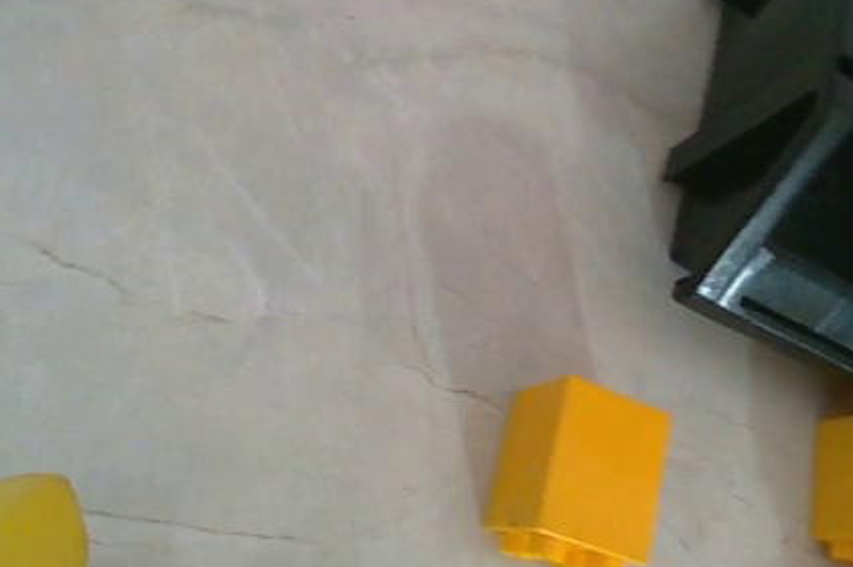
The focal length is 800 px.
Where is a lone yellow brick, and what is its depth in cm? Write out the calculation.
Position in the image: (578, 474)
Endpoints: (498, 460), (659, 492)
Size in pixels = √((659 − 498)² + (492 − 460)²) = 164 px
Physical size ≈ 4.2 cm
Depth = focal length × physical size / size in pixels = 800 × 4.2 / 164 = 20.5 cm
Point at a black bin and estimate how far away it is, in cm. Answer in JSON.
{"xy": [789, 71], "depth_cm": 23.3}
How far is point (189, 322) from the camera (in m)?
0.197
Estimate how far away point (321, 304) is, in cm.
21.2
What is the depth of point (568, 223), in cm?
25.2
